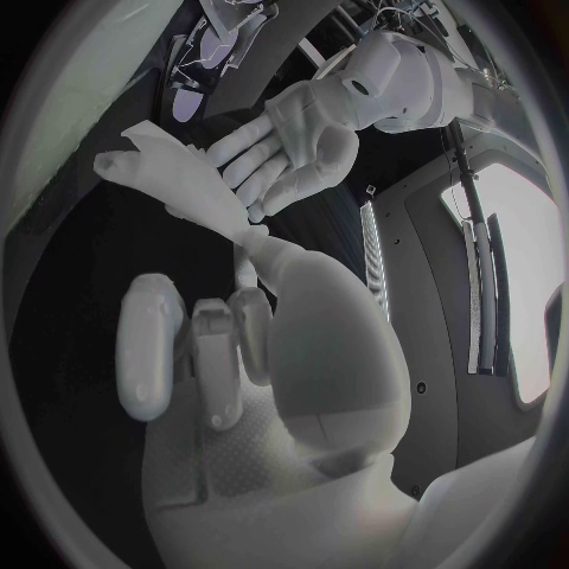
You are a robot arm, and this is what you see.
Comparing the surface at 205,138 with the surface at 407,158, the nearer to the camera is the surface at 205,138.
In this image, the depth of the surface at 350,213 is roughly 1.99m.
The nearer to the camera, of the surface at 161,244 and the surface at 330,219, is the surface at 161,244.
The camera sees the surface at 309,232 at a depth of 1.15m.
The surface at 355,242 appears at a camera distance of 1.83m.
